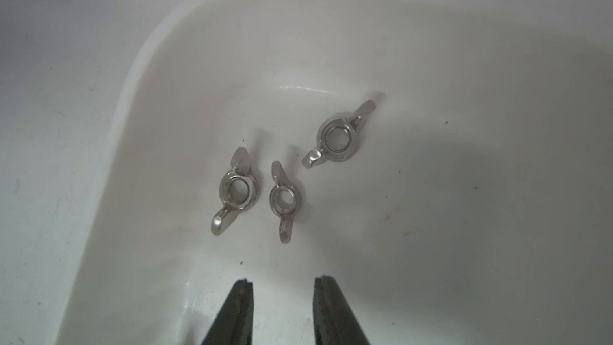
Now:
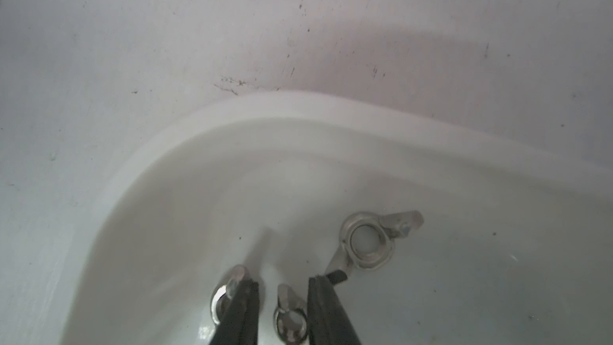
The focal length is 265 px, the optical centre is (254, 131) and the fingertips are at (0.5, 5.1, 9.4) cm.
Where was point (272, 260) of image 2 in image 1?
[267, 156]
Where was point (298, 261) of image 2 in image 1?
[289, 155]
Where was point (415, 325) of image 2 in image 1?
[382, 199]
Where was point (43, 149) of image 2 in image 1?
[84, 82]
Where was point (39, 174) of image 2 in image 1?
[80, 102]
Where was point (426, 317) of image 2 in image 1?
[391, 192]
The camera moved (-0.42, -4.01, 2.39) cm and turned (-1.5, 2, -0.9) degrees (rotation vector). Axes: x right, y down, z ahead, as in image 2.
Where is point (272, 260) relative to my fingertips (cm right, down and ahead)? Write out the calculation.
Match in image 1: (267, 156)
Lens distortion: small
Without the rotation = (267, 156) rotated by (1.5, -2, 0.9) degrees = (257, 149)
Shift in y = 149 - 260 = -111 px
Pixels from centre = 149 - 131 = 18 px
Depth = (focal length · move down - pixels from centre · move ahead) / shift = (265 · (-4.01) - 18 · 2.39) / (-111) = (-1062.65 - 43.02) / (-111) = -1105.67 / (-111) = 10.0 cm
Right of the camera ≈ 0.7 cm
Down from the camera ≈ 4.5 cm
Offset = (right, down, depth) - fingertips = (0.7, 4.5, 10.0) - (0.5, 5.1, 9.4) = (0.2, -0.6, 0.6) cm
Between the fingers? maybe
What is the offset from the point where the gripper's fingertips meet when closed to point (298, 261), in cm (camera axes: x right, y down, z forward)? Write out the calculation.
Match in image 1: (289, 155)
Lens distortion: small
Without the rotation = (289, 155) rotated by (1.5, -2, 0.9) degrees = (279, 148)
Shift in y = 148 - 261 = -113 px
Pixels from centre = 148 - 131 = 17 px
Depth = (focal length · move down - pixels from centre · move ahead) / shift = (265 · (-4.01) - 17 · 2.39) / (-113) = (-1062.65 - 40.63) / (-113) = -1103.28 / (-113) = 9.8 cm
Right of the camera ≈ 1.6 cm
Down from the camera ≈ 4.5 cm
Offset = (right, down, depth) - fingertips = (1.6, 4.5, 9.8) - (0.5, 5.1, 9.4) = (1.1, -0.6, 0.4) cm
Between the fingers? maybe
